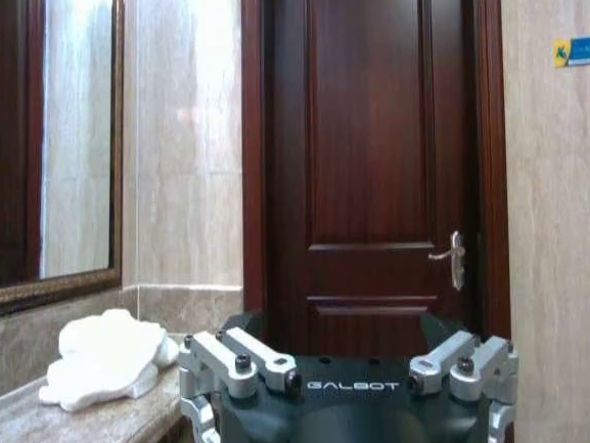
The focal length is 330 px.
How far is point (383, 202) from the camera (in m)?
1.163
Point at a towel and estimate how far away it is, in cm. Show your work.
Location: (106, 357)
Edge pixels: (95, 315), (114, 399)
Size in pixels = √((114 − 95)² + (399 − 315)²) = 86 px
Actual size ≈ 18.7 cm
Depth = focal length × actual size ÷ size in pixels = 330 × 18.7 ÷ 86 = 71.8 cm
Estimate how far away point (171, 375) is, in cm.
81.6
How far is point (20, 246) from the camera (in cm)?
122.1
